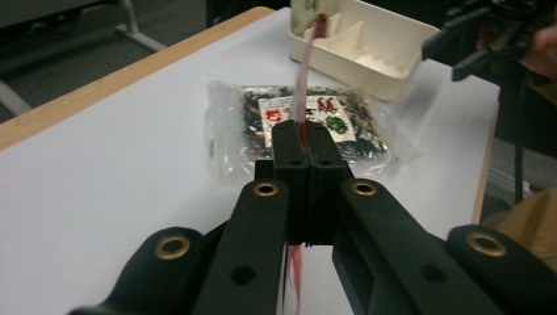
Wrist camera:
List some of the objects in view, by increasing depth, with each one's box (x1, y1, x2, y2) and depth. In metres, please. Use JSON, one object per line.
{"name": "clear plastic food bag", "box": [206, 81, 418, 180], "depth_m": 0.392}
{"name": "beige plastic tray", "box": [290, 0, 437, 101], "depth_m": 0.560}

